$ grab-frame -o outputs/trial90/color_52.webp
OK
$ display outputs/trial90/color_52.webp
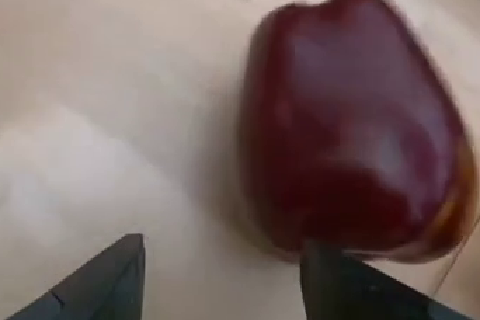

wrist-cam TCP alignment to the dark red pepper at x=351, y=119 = right 3.4 cm, then up 2.6 cm
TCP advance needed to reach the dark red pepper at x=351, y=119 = 2.6 cm
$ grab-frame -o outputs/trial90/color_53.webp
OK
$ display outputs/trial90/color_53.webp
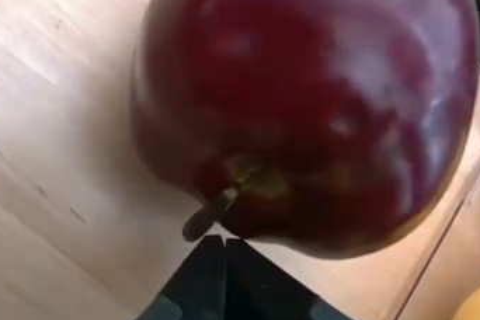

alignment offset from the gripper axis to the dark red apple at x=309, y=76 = right 1.0 cm, then up 4.4 cm
